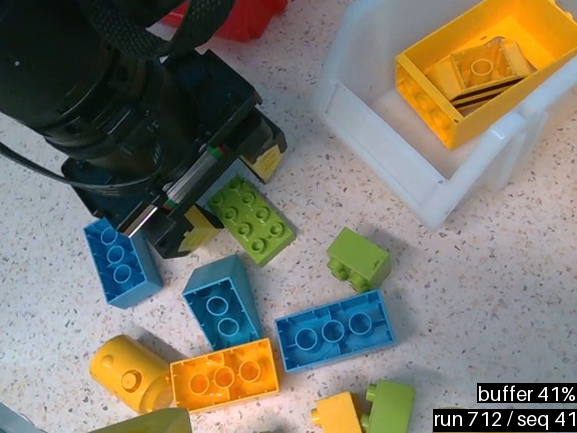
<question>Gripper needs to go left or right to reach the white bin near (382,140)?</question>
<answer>Right.</answer>
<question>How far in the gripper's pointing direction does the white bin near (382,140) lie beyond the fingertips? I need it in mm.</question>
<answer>196 mm.</answer>
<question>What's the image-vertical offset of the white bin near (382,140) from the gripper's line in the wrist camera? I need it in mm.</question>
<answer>26 mm up.</answer>
